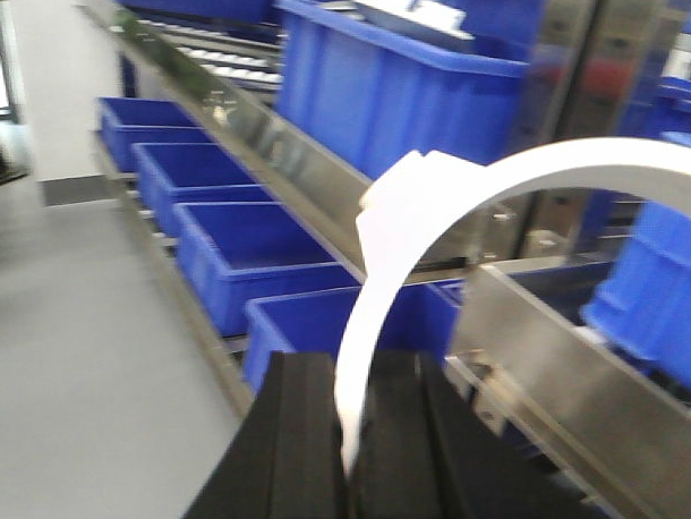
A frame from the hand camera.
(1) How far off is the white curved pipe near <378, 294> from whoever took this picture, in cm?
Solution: approx. 11.1 centimeters
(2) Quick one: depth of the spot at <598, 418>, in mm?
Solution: approx. 407 millimeters
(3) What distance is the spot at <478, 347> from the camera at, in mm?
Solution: approx. 523 millimeters
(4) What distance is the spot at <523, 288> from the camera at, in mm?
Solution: approx. 488 millimeters
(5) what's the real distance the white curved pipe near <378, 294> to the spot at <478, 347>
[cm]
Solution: approx. 43.5 centimeters
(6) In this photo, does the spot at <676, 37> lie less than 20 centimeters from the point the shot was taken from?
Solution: no
